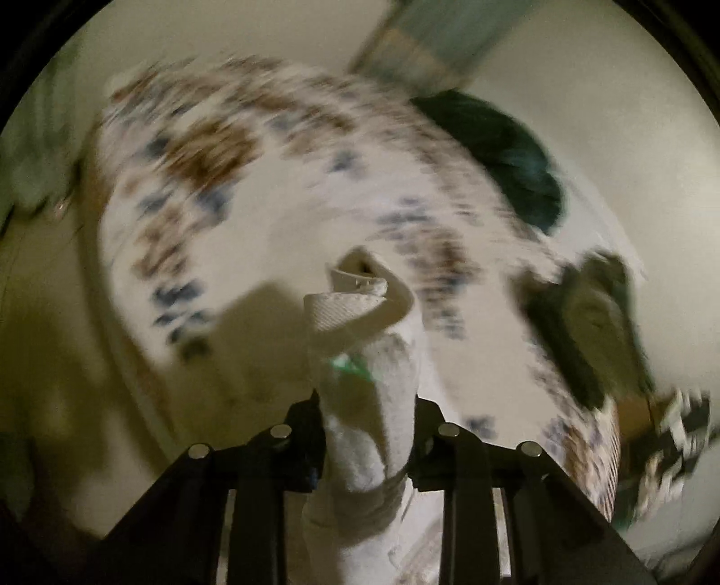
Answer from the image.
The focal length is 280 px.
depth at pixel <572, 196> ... 47 in
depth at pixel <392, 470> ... 3 in
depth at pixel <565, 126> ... 42 in
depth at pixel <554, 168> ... 48 in
